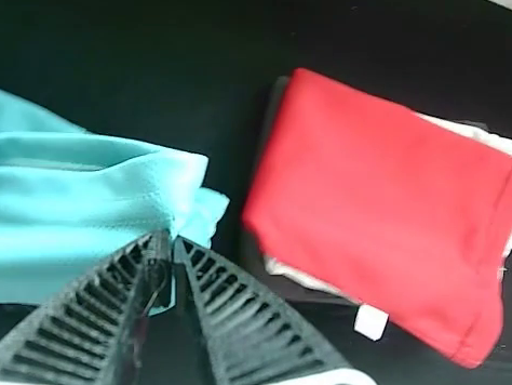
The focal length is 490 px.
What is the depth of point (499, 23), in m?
0.43
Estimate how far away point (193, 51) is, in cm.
36.5
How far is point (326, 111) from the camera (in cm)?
31.4
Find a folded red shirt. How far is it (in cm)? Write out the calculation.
Pixel: (378, 203)
Opposite edges: (254, 176), (504, 259)
Span in pixels = sqrt((504 - 254)^2 + (259 - 176)^2) = 263 px
Physical span: about 17.0 cm
Distance from the camera = focal length * physical span / span in pixels = 490 * 17.0 / 263 = 31.7 cm
